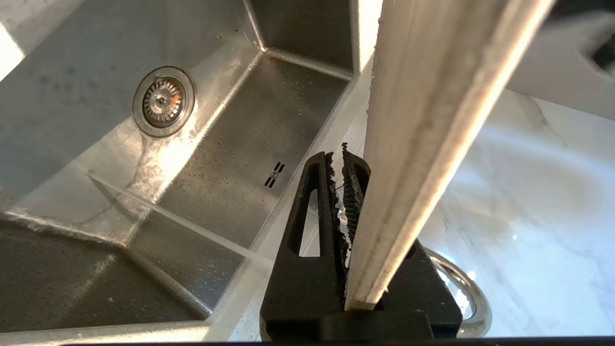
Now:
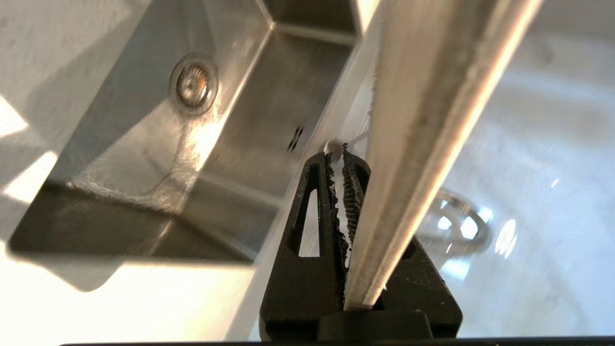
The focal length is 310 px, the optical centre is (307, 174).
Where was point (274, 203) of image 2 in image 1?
[239, 251]
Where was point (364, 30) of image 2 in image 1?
[361, 68]
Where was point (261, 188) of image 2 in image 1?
[228, 228]
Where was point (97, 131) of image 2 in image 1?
[26, 142]
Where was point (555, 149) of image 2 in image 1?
[549, 217]
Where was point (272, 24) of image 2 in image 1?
[263, 48]
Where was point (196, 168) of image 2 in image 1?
[153, 197]
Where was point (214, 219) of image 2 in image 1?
[167, 259]
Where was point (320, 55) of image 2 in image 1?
[311, 87]
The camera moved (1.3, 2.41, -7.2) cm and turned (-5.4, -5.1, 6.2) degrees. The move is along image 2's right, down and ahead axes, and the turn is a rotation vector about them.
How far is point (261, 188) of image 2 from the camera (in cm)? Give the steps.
In image 1: (228, 228)
Lens distortion: small
With the camera's turn undone = (228, 228) rotated by (5.4, 5.1, -6.2) degrees = (262, 204)
Shift in y = 204 - 188 = 16 px
Pixels from centre = 204 - 174 = 30 px
Depth = (focal length * move down - pixels from centre * move ahead) / shift = (310 * 2.41 - 30 * (-7.2)) / 16 = (747.1 - (-216)) / 16 = 963.1 / 16 = 60.2 cm
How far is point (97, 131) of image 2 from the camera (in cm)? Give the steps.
In image 1: (26, 142)
Lens distortion: small
With the camera's turn undone = (26, 142) rotated by (5.4, 5.1, -6.2) degrees = (67, 143)
Shift in x = 67 - 97 = -30 px
Pixels from centre = 67 - 307 = -240 px
Depth = (focal length * move right - pixels from centre * move ahead) / shift = (310 * 1.3 - (-240) * (-7.2)) / (-30) = (403 - 1728) / (-30) = -1325 / (-30) = 44.2 cm
